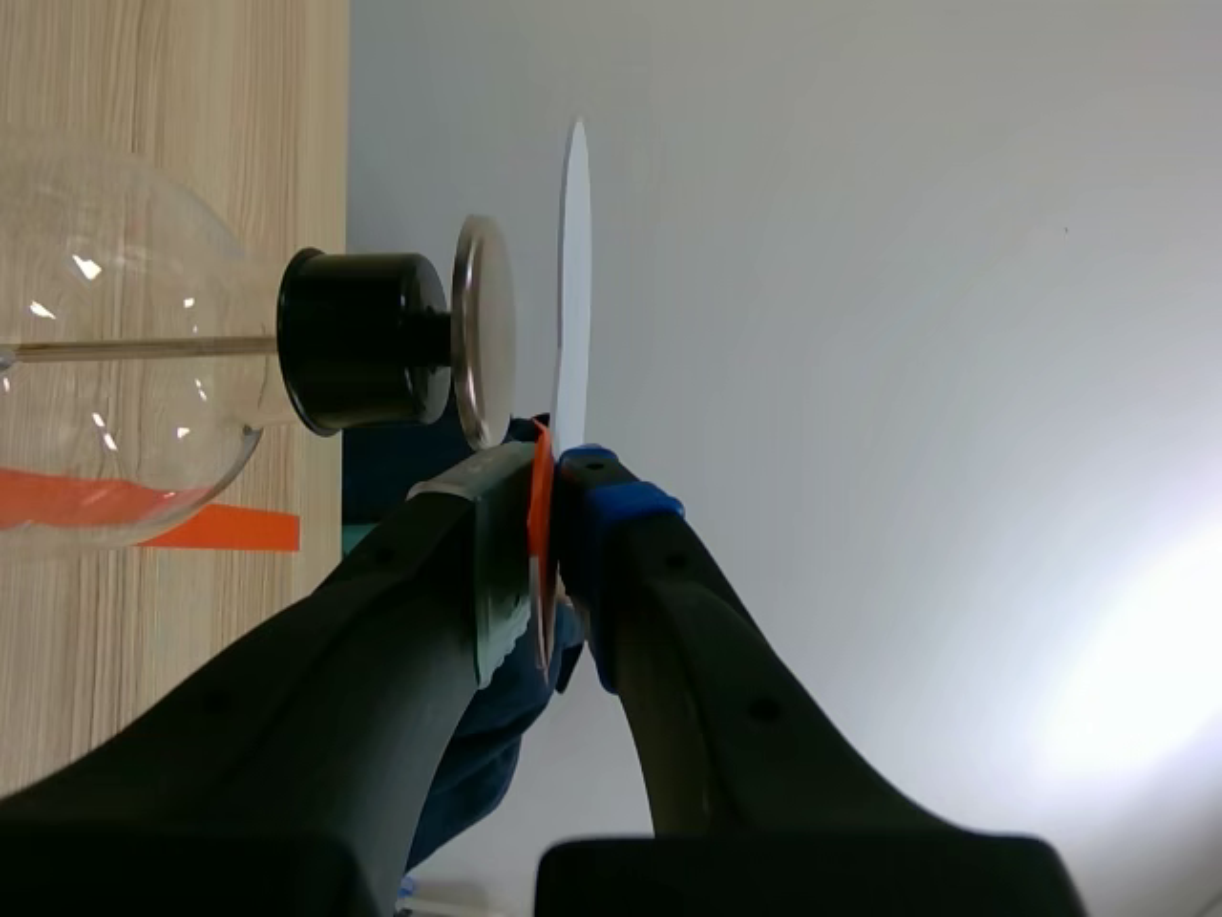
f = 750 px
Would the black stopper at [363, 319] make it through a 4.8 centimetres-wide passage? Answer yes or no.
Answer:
yes
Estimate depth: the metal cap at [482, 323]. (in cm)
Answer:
15 centimetres
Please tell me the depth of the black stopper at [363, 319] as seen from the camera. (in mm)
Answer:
140 millimetres
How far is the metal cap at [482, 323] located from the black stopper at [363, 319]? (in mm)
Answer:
22 millimetres
